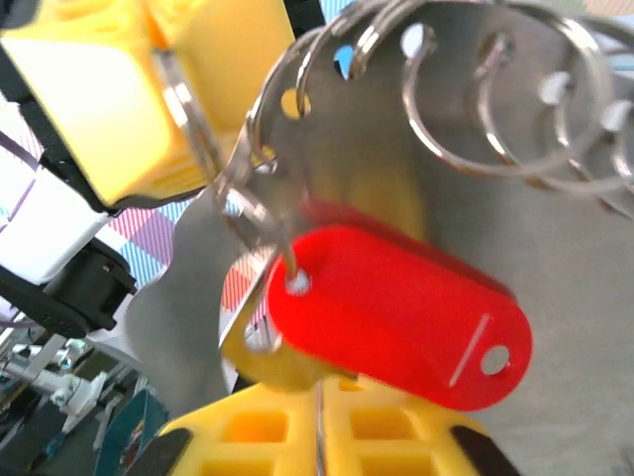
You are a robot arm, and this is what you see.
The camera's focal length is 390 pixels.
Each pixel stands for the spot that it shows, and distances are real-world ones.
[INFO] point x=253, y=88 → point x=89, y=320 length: 16.6 inches
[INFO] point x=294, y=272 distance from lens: 2.6 inches
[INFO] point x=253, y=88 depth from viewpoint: 2.5 inches
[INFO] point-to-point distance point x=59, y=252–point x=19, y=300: 3.7 inches
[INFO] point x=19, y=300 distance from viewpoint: 14.7 inches
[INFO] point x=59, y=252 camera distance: 13.0 inches
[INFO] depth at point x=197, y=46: 2.2 inches
